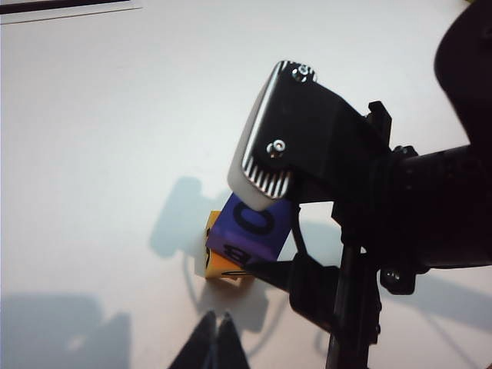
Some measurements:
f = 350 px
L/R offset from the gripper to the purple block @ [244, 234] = 0.2 centimetres right
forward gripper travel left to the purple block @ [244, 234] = 13.9 centimetres
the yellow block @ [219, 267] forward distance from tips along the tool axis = 15.8 centimetres
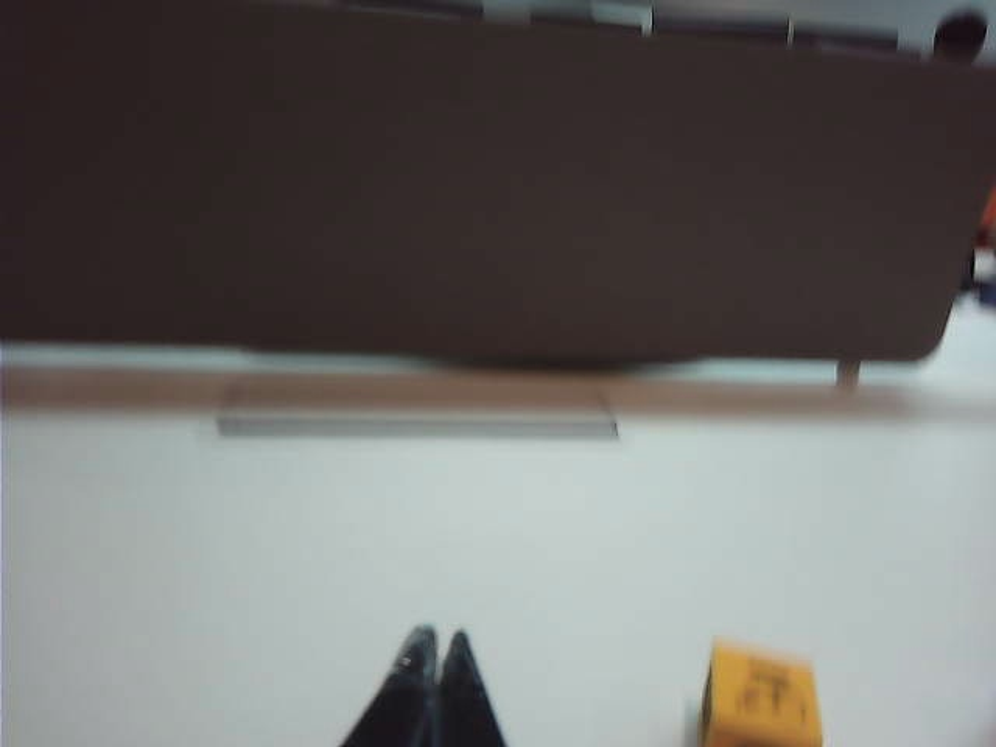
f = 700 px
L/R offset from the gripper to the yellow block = 12.7 centimetres right
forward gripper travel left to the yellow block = 16.0 centimetres
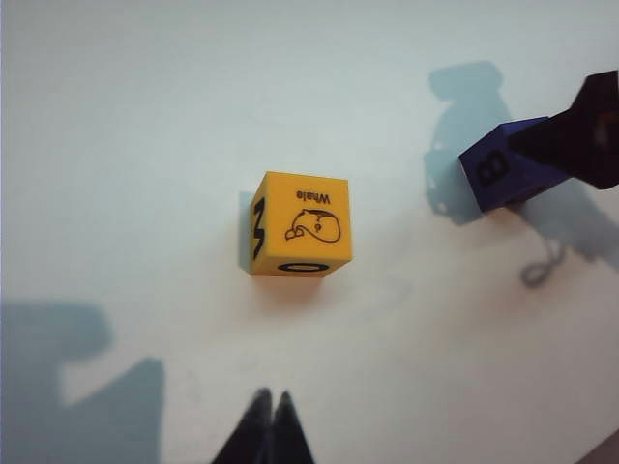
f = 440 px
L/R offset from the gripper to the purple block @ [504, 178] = 14.6 centimetres right
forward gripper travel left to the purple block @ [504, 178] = 24.5 centimetres
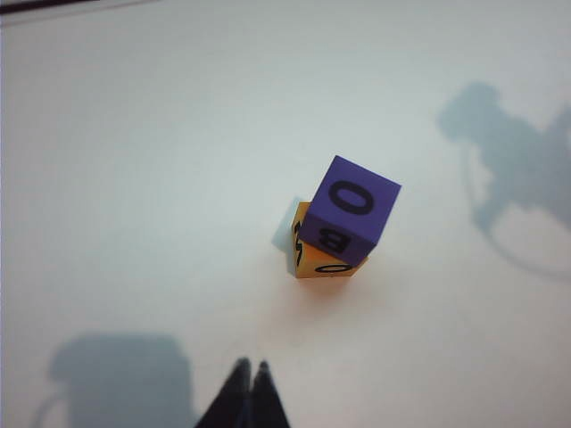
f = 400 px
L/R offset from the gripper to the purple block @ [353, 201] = 4.9 centimetres right
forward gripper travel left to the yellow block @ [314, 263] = 19.3 centimetres
